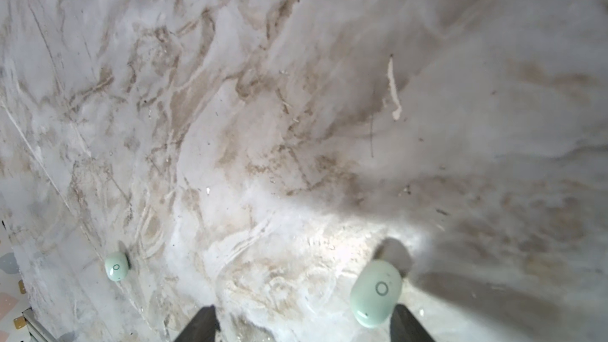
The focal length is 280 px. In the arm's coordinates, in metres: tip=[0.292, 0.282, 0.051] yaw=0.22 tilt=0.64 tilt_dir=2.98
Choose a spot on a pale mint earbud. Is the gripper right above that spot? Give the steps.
Pale mint earbud: pixel (378, 283)
Spot straight below the gripper: (344, 269)
Offset right in the image ≈ 0.017 m
Offset up in the image ≈ 0.004 m
Image right, in the arm's axes = (cos(yaw), sin(yaw)) = (cos(0.22), sin(0.22)) = (0.976, 0.218)
Image up, in the arm's axes = (-sin(yaw), cos(yaw)) = (-0.218, 0.976)
Move = offset right * image right + offset up * image up = 0.017 * (0.976, 0.218) + 0.004 * (-0.218, 0.976) = (0.016, 0.008) m
Goal = tip + move = (0.292, 0.282) + (0.016, 0.008) = (0.308, 0.290) m
Distance to move = sqrt(0.016^2 + 0.008^2) = 0.018 m
Lined up (within 0.02 m)? 0.018 < 0.02, so yes
